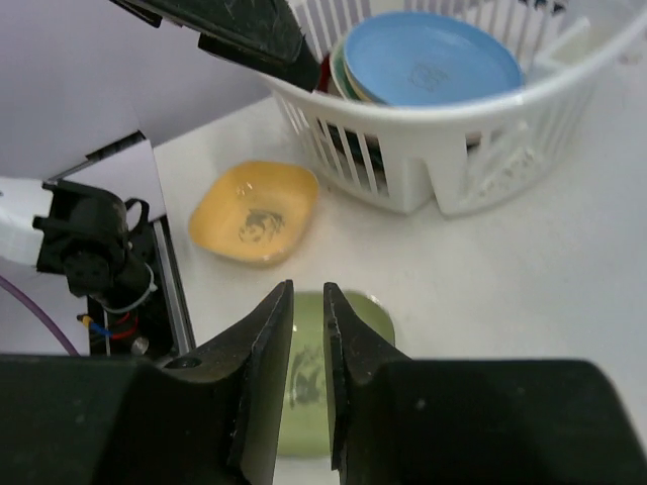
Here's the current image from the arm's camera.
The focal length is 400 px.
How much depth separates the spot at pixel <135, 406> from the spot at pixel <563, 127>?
Around 13.1 inches deeper.

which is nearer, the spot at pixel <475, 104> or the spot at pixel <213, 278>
The spot at pixel <475, 104> is closest.

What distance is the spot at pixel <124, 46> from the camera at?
22.3 inches.

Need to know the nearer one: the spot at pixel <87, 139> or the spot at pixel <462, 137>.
The spot at pixel <462, 137>, by the look of it.

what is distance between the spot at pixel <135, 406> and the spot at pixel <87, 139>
Estimated: 28.8 inches.

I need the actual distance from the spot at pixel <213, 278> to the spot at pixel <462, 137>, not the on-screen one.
Straight line: 12.0 inches.

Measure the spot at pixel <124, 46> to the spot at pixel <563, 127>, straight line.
I'd say 22.8 inches.

